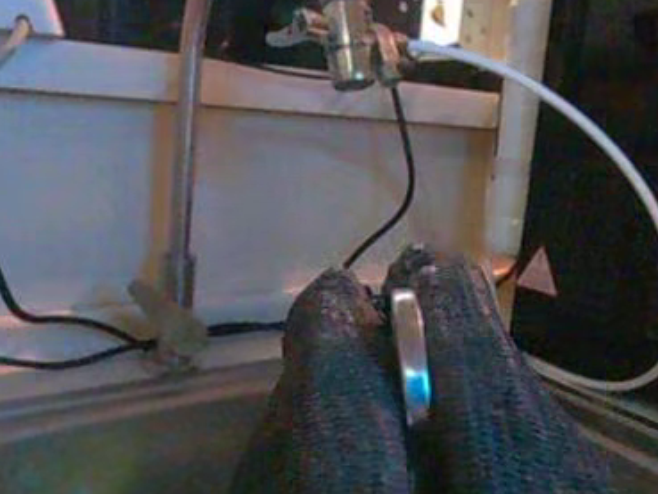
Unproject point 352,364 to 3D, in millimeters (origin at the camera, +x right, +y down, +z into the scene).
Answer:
(2, 12, 72)

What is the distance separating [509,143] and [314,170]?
18.5cm

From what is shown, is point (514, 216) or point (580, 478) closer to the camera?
point (580, 478)

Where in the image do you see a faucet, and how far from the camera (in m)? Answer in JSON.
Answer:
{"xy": [193, 56], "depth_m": 0.499}

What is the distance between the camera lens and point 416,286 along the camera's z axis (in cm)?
8.5

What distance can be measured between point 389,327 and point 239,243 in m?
0.54

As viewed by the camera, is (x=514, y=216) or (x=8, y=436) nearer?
(x=8, y=436)

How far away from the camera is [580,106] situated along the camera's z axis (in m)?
0.58

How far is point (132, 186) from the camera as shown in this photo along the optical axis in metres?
0.54

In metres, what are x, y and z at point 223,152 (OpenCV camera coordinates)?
(-0.085, -0.075, 0.584)

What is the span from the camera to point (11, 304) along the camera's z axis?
0.44 metres

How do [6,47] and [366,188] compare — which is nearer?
[6,47]

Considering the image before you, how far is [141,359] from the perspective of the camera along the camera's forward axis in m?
0.55

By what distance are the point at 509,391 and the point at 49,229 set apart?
1.621 feet

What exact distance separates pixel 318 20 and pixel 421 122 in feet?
1.18

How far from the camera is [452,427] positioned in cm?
6.5

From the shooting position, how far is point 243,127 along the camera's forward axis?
0.59 metres

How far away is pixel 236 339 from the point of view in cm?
61.1
